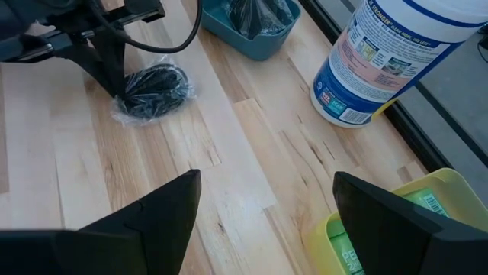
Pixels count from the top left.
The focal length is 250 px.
To centre the yellow container seen at (460, 201) in the shot, which way should the camera pan, left or right? Return JSON. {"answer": "right"}
If the yellow container seen at (460, 201) were slid straight up to the top edge of the photo, would it still be in the left half? Return JSON. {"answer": "no"}
